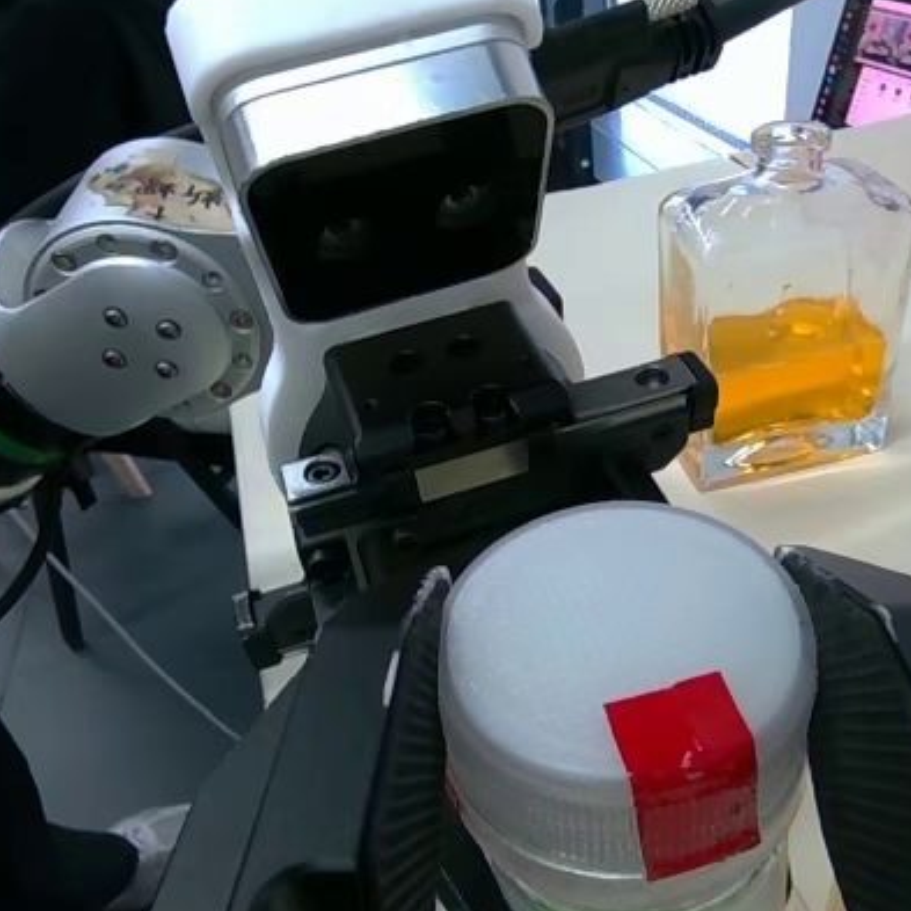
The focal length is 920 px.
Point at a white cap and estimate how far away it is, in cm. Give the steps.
Pixel: (629, 654)
Endpoints: (628, 504), (628, 907)
Size in pixels = 907 - 504 = 403 px
True size ≈ 3.9 cm
Depth = focal length · true size / size in pixels = 920 · 3.9 / 403 = 8.9 cm
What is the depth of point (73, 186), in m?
0.246
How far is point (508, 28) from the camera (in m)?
0.113
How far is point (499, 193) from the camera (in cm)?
12.6
